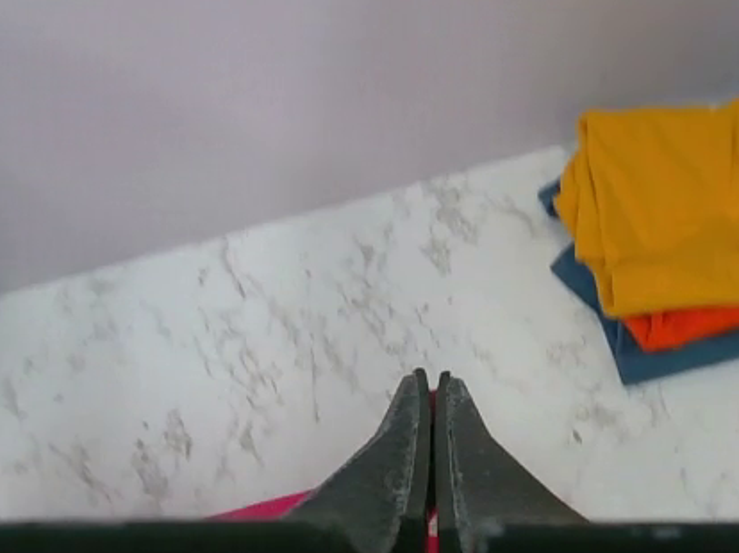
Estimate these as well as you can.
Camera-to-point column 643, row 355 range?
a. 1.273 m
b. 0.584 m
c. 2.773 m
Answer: b
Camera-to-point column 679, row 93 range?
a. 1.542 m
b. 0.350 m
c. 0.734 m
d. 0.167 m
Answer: c
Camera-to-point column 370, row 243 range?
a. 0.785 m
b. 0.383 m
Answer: a
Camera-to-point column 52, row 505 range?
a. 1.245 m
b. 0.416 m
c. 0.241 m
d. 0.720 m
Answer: d
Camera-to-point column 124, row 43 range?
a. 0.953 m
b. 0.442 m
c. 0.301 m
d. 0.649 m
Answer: d
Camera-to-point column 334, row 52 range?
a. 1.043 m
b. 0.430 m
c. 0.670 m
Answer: c
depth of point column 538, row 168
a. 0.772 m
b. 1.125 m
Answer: a
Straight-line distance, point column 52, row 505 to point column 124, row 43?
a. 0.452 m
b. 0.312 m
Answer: a
